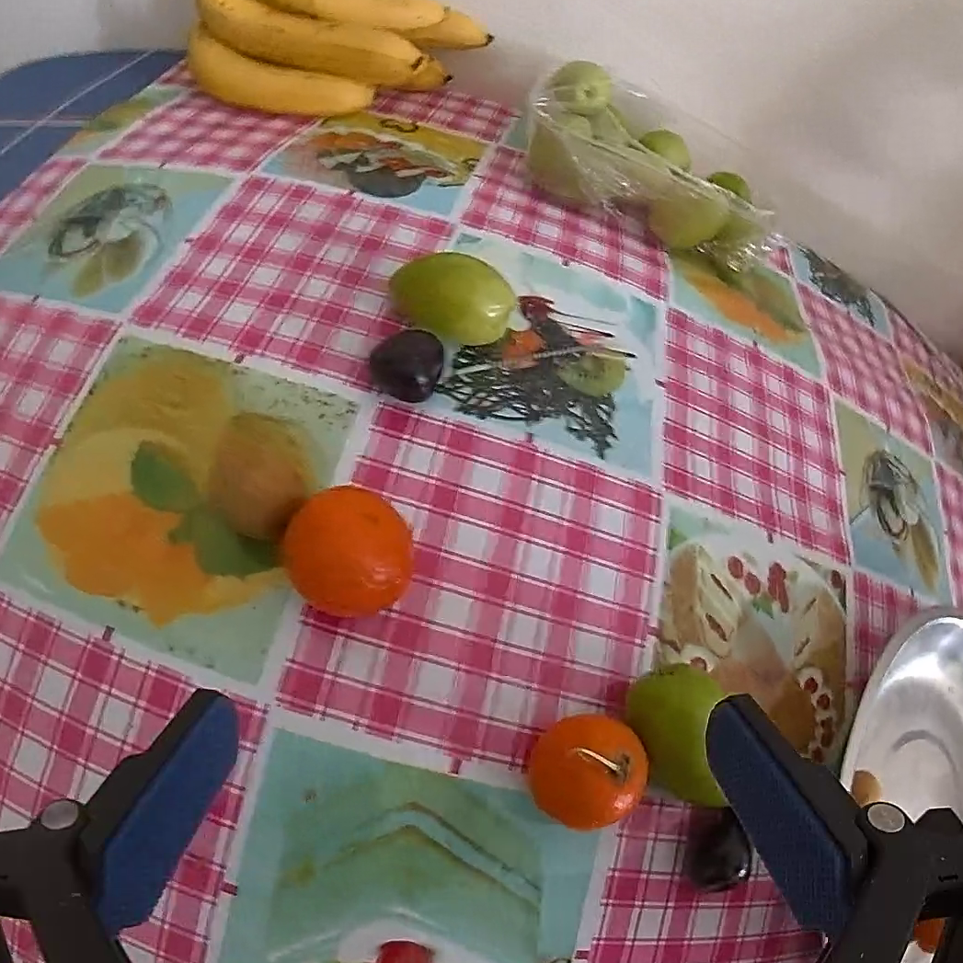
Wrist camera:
Q1. If a tool sweeps the larger orange located at (348, 550) leftward in the camera image, does the larger orange located at (348, 550) get closer to the dark plum?
A1. no

Q2. Hauling the larger orange located at (348, 550) over to the green fruit located at (674, 731), which side of the larger orange located at (348, 550) is the leading side, left or right?
A2. right

